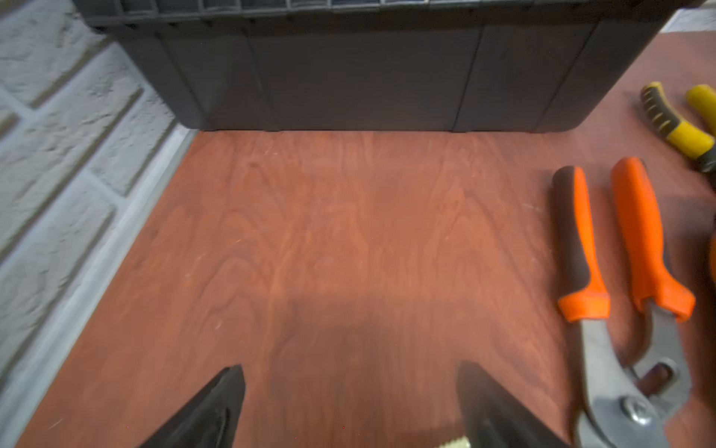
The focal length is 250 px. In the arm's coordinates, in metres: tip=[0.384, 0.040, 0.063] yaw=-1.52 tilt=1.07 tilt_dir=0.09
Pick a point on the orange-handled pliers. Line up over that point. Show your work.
Orange-handled pliers: at (638, 248)
Going straight down, the gripper lands at: (360, 382)
Gap right in the image ≈ 0.175 m
Gap up in the image ≈ 0.065 m
Image right, in the arm's axes = (cos(yaw), sin(yaw)) = (cos(-1.52), sin(-1.52)) = (0.051, -0.999)
Image up, in the arm's axes = (-sin(yaw), cos(yaw)) = (0.999, 0.051)
Move = gap right × image right + gap up × image up = 0.175 × (0.051, -0.999) + 0.065 × (0.999, 0.051) = (0.074, -0.172) m
Goal = tip + move = (0.384, 0.040) + (0.074, -0.172) = (0.458, -0.132) m
Length of the move = √(0.074² + (-0.172)²) = 0.187 m
Lined up to begin with (within 0.02 m)? 0.187 ≥ 0.02, so no
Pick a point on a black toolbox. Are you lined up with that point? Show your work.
Black toolbox: at (348, 70)
Going straight down, the gripper lands at: (360, 382)
Gap right in the image ≈ -0.001 m
Gap up in the image ≈ 0.191 m
Image right, in the arm's axes = (cos(yaw), sin(yaw)) = (cos(-1.52), sin(-1.52)) = (0.051, -0.999)
Image up, in the arm's axes = (-sin(yaw), cos(yaw)) = (0.999, 0.051)
Move = gap right × image right + gap up × image up = -0.001 × (0.051, -0.999) + 0.191 × (0.999, 0.051) = (0.191, 0.011) m
Goal = tip + move = (0.384, 0.040) + (0.191, 0.011) = (0.575, 0.051) m
Length of the move = √(0.191² + 0.011²) = 0.191 m
Lined up (within 0.02 m)? 0.191 ≥ 0.02, so no
